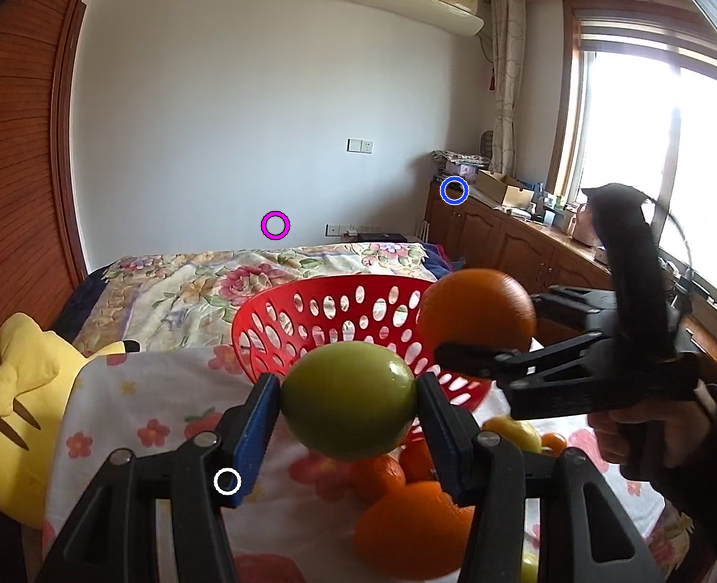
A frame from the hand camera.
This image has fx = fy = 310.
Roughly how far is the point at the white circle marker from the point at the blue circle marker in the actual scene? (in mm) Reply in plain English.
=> Best guess: 2165mm.
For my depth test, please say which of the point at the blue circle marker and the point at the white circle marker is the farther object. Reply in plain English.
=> The point at the blue circle marker, it's more distant.
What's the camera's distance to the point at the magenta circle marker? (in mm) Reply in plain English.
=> Around 1974mm.
